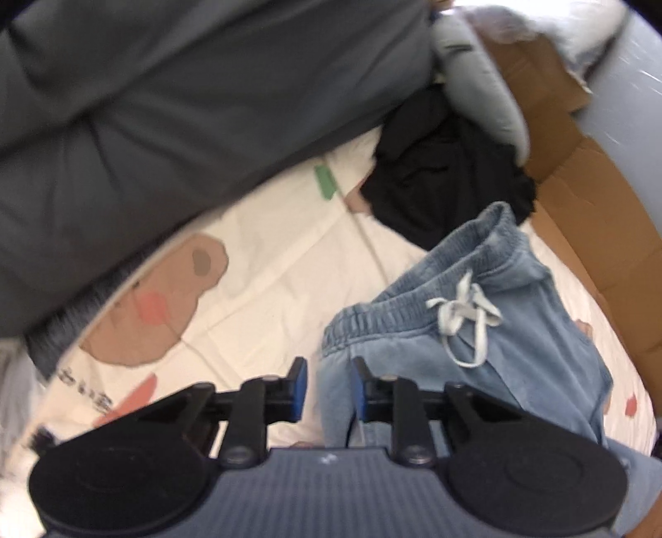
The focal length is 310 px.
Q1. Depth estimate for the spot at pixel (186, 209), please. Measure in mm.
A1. 314 mm

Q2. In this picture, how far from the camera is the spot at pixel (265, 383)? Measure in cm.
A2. 10.5 cm

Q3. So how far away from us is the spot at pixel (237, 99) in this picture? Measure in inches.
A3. 10.5 in

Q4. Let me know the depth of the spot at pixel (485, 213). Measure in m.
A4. 0.360 m

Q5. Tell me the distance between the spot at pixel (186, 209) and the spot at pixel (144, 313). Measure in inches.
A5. 5.0 in

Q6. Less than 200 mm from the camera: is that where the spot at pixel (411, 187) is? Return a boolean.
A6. false

